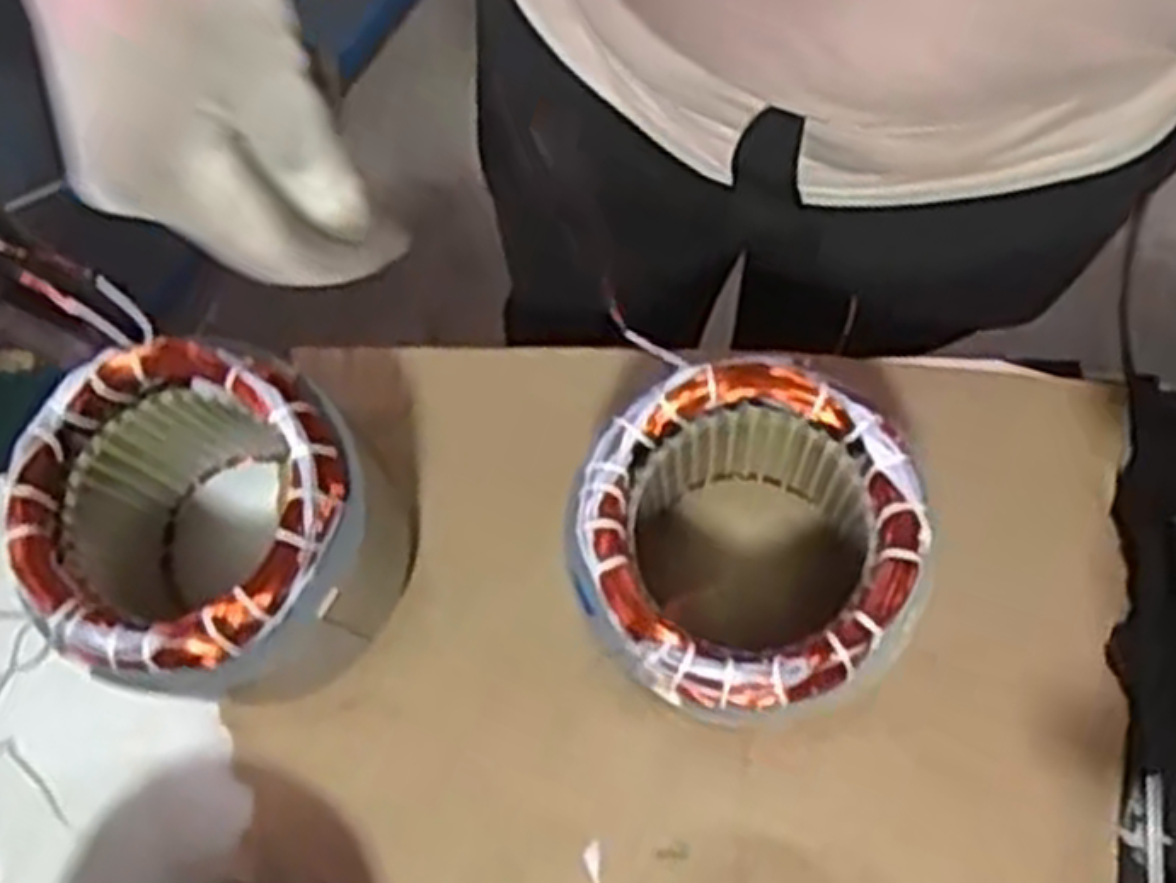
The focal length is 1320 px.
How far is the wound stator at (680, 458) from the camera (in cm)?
61.1
